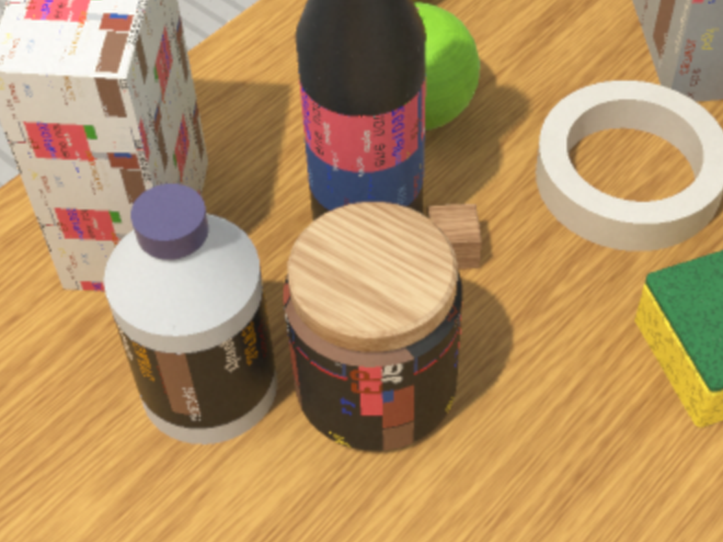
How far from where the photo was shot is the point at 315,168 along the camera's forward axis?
625 mm

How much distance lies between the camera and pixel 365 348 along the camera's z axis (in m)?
0.531

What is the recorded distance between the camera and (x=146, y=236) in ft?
1.681

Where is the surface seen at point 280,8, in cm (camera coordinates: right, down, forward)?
(-5.0, -16.4, 79.2)

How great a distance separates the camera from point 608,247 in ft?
2.210

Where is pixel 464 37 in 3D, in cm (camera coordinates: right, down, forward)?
(5.7, -12.9, 69.1)

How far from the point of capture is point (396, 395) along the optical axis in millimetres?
558

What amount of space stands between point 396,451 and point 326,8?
211 mm

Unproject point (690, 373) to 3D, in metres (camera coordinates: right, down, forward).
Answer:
(0.158, 0.049, 0.592)

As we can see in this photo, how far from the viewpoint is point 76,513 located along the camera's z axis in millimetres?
590

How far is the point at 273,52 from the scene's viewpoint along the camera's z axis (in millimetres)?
768

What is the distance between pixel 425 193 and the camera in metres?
0.699

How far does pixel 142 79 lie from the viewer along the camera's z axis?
1.844 ft
